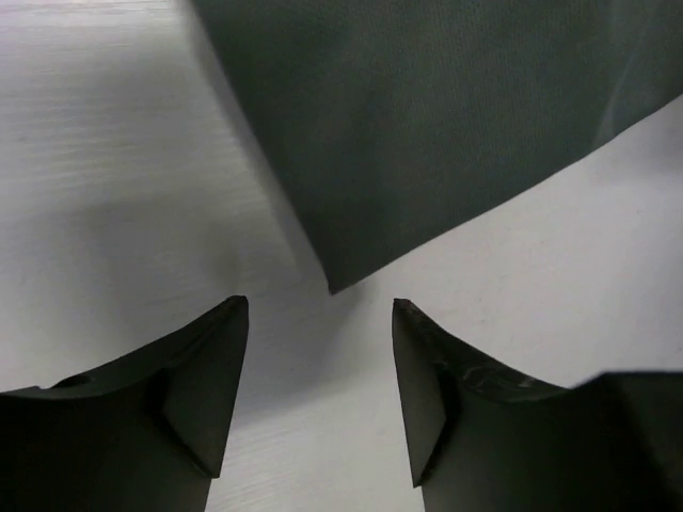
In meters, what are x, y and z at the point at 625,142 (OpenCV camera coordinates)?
(0.133, -0.054, 0.189)

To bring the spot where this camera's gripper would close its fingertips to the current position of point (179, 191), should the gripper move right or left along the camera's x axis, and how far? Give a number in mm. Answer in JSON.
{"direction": "left", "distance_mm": 42}

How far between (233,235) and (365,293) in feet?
0.201

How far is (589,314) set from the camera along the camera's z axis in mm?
244

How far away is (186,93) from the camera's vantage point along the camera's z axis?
11.6cm

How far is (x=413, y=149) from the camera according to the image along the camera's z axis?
0.145m

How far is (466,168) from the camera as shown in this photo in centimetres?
15.9

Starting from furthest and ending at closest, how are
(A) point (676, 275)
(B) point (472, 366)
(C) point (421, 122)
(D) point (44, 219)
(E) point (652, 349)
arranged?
(E) point (652, 349) > (A) point (676, 275) > (C) point (421, 122) > (D) point (44, 219) > (B) point (472, 366)

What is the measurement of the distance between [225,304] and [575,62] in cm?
15.1

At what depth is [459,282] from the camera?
191mm

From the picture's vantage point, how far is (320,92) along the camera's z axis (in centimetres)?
12.5

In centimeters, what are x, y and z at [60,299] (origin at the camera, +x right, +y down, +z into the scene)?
(-8.5, 1.2, 12.9)

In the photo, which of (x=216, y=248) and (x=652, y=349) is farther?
(x=652, y=349)

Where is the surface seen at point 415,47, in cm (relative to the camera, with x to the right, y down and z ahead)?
(2.5, -6.5, 12.7)

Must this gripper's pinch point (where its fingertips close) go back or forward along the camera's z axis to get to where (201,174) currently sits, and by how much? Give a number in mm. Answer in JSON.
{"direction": "back", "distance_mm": 22}

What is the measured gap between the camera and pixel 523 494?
0.053 meters

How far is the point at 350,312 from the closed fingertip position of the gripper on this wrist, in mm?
29

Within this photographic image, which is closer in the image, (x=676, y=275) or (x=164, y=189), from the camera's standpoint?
(x=164, y=189)

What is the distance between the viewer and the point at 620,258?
0.752 ft

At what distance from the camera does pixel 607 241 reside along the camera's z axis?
21.8 centimetres

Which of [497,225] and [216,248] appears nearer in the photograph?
[216,248]

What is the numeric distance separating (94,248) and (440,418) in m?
0.109

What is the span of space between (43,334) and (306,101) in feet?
0.363

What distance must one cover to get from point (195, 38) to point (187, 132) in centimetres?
2.5

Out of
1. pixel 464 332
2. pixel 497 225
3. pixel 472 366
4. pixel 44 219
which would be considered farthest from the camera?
pixel 464 332

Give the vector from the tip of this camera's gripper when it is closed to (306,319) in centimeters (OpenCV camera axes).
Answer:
(-0.5, 0.7, 1.9)

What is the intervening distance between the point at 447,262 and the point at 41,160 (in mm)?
149
